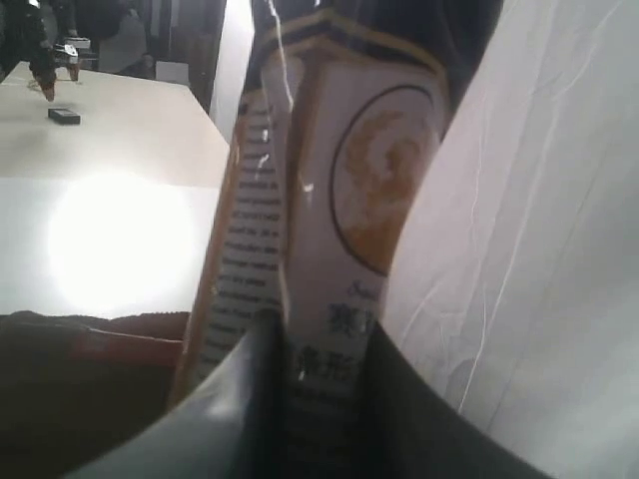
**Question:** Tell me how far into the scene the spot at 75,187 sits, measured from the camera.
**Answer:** 106.0 cm.

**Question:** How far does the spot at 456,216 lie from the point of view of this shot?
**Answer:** 68.1 cm.

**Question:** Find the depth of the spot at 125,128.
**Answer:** 157.5 cm.

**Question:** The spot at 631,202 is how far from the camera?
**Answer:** 45.6 cm.

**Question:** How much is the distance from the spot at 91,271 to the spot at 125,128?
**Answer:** 92.2 cm.

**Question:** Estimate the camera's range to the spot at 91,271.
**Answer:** 77.2 cm.

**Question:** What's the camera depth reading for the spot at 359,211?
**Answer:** 8.9 cm.

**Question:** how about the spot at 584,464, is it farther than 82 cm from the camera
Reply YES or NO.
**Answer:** NO.

